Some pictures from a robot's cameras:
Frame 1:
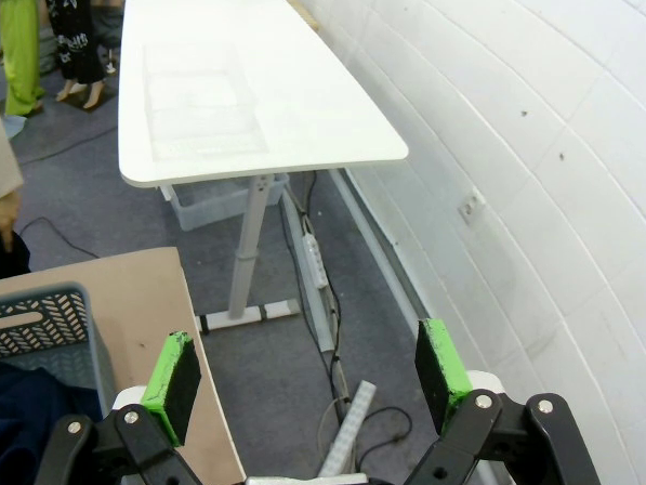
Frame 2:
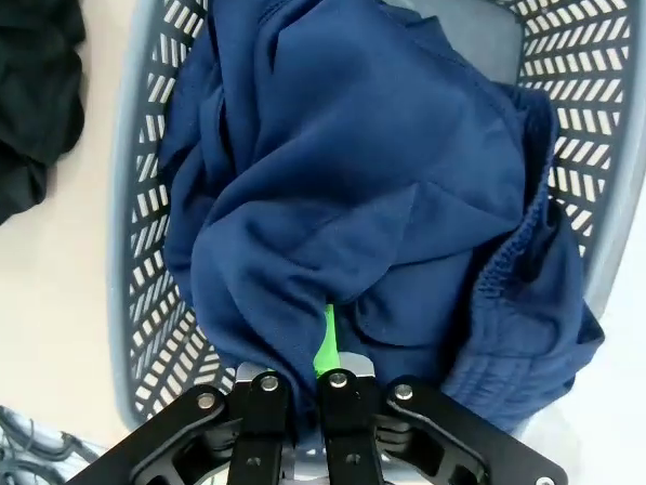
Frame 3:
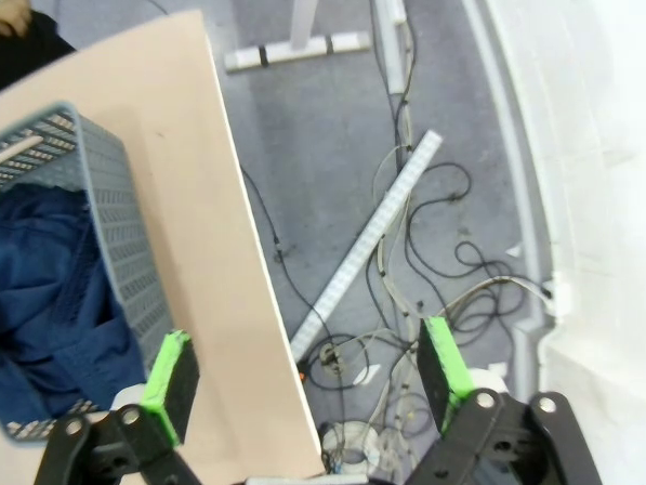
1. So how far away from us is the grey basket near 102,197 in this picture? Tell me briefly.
Roughly 301 millimetres from the viewpoint.
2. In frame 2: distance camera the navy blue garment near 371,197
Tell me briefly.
Its depth is about 137 millimetres.
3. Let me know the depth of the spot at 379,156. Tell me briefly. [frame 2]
I'd say 134 millimetres.
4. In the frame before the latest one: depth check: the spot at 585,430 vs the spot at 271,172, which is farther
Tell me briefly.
The spot at 585,430, it's more distant.
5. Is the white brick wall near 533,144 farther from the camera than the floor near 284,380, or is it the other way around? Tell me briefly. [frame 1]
The floor sits farther back.
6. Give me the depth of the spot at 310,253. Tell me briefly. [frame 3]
The camera is 1331 millimetres from the spot at 310,253.
